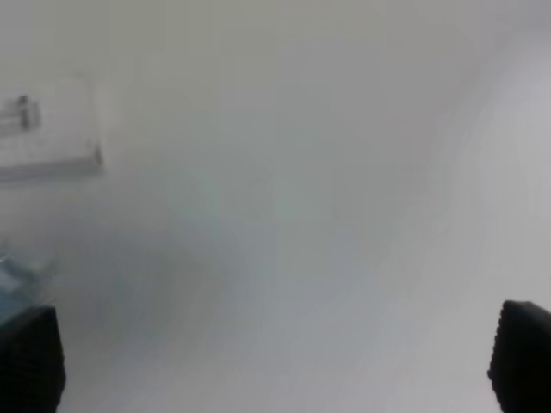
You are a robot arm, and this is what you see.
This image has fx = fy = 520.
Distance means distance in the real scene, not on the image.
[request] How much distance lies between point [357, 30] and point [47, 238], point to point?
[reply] 312 mm
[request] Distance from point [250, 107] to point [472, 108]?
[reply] 189 mm
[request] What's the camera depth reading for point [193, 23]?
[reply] 458 mm
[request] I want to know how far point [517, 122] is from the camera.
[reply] 449 mm
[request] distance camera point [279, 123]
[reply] 428 mm
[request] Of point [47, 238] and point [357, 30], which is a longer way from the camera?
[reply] point [357, 30]
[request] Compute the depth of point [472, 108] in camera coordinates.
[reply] 450 mm
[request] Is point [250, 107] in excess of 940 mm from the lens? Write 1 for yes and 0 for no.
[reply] 0
